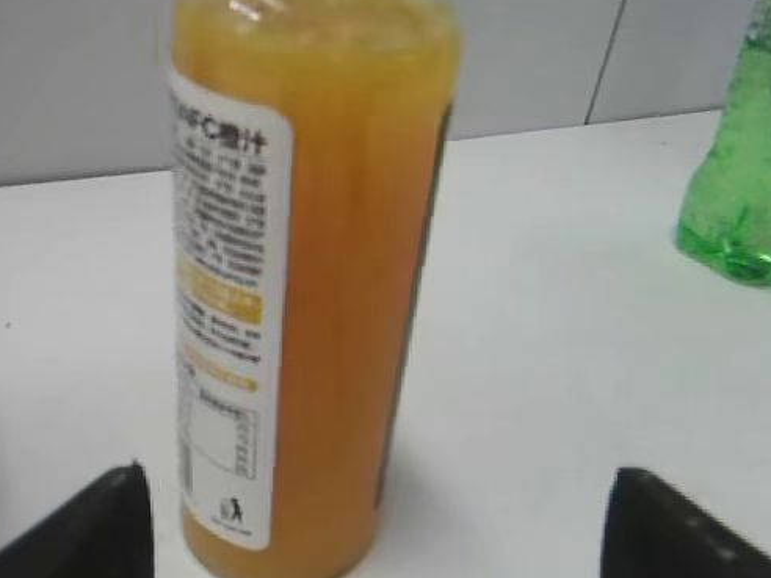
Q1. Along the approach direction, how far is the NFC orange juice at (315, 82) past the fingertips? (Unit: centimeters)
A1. 3.1 centimeters

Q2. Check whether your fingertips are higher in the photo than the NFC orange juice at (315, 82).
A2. no

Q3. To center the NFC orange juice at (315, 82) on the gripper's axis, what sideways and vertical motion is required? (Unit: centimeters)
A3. left 1.0 centimeters / up 6.5 centimeters

